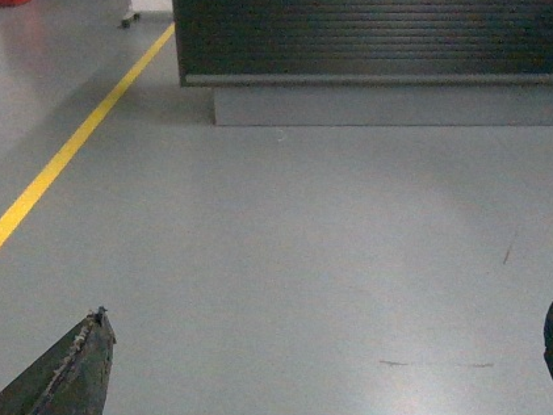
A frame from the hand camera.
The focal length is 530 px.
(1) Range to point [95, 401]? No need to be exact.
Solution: approx. 9 cm
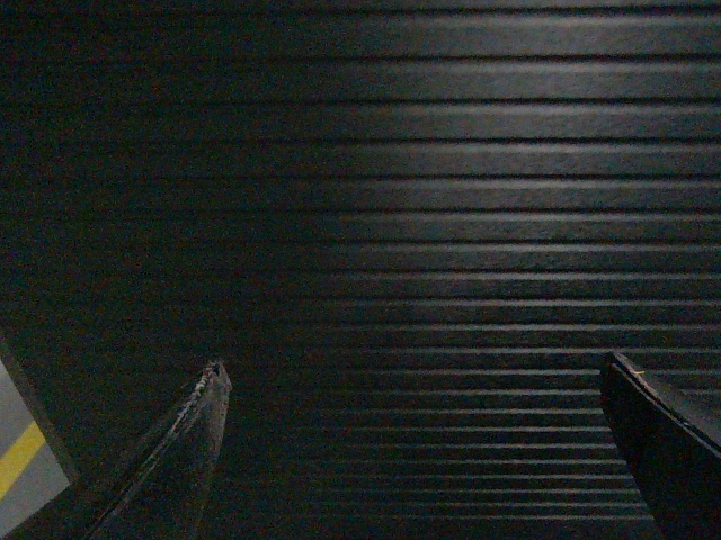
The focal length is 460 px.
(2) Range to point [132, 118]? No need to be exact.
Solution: approx. 26 cm
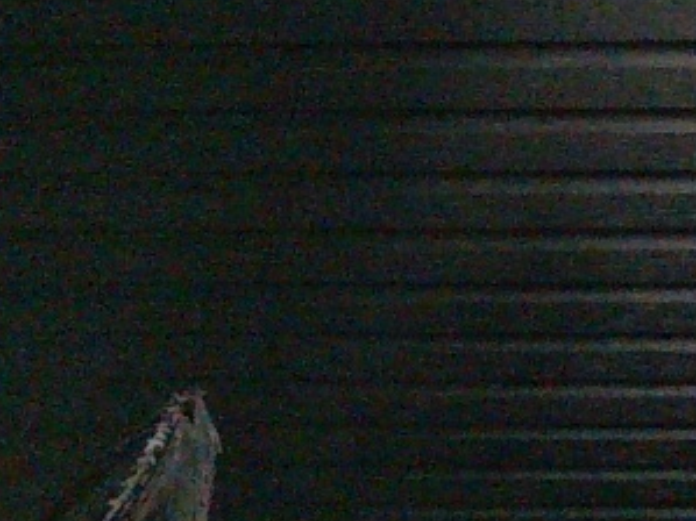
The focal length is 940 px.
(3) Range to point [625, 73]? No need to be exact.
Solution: approx. 27 cm
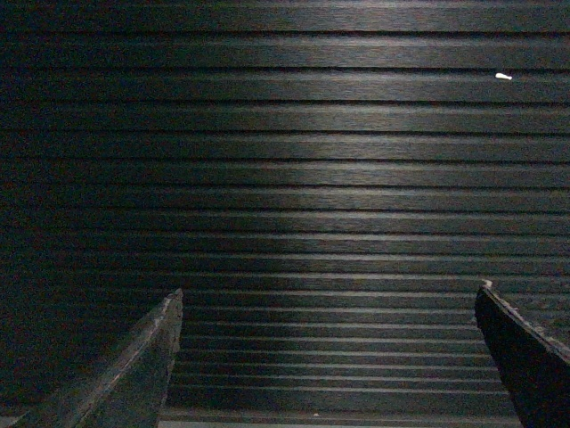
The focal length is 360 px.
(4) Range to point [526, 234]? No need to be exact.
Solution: approx. 31 cm
